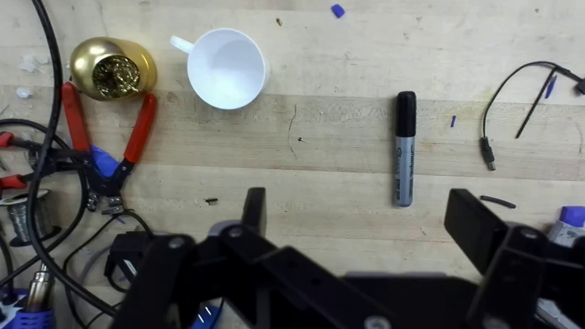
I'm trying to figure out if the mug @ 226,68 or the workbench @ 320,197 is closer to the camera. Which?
the mug
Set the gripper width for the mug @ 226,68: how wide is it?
0.071 m
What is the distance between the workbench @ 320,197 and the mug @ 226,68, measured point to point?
0.196 m
